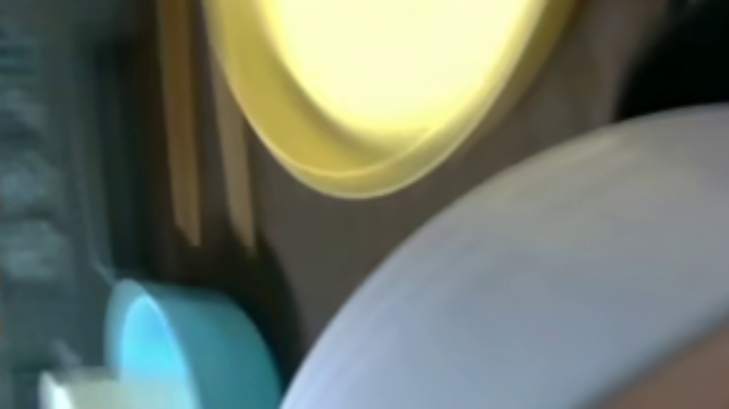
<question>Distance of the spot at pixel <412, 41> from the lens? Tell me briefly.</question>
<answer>24.8 cm or so.</answer>
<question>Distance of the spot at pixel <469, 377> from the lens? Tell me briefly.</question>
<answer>7.0 cm or so.</answer>
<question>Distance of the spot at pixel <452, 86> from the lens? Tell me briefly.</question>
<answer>23.3 cm or so.</answer>
